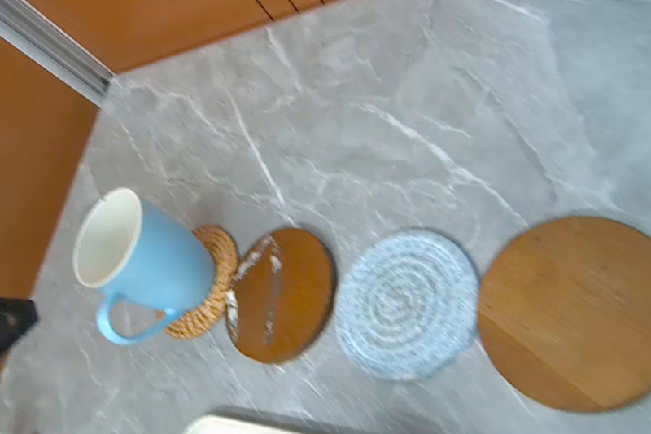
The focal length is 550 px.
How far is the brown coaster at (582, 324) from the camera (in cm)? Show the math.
Physical span ≈ 10.7 cm
Edges: (584, 217), (584, 412)
Span in the image = 412 - 217 = 195 px
Distance = focal length × physical span / span in the image = 550 × 10.7 / 195 = 30.2 cm
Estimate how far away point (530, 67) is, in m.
0.40
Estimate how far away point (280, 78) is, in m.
0.58
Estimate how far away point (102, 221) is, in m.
0.48
